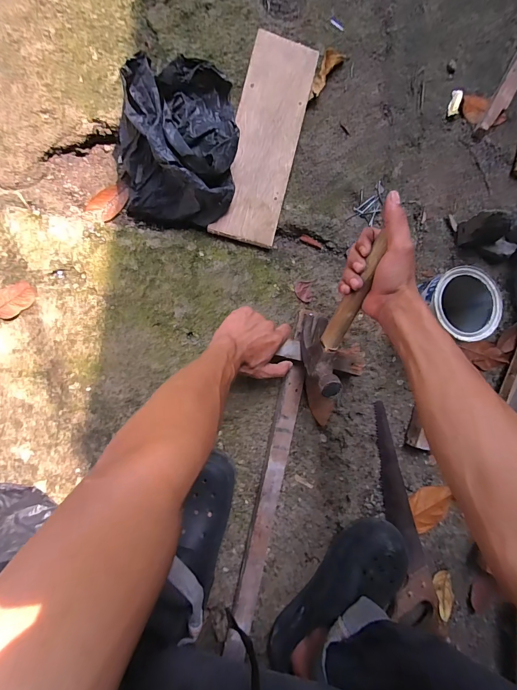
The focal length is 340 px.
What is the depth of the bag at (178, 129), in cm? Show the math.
Edges: (180, 54), (180, 228)
Actual size ≈ 27.0 cm
Size in pixels = 228 − 54 = 174 px
Depth = focal length × actual size ÷ size in pixels = 340 × 27.0 ÷ 174 = 52.8 cm
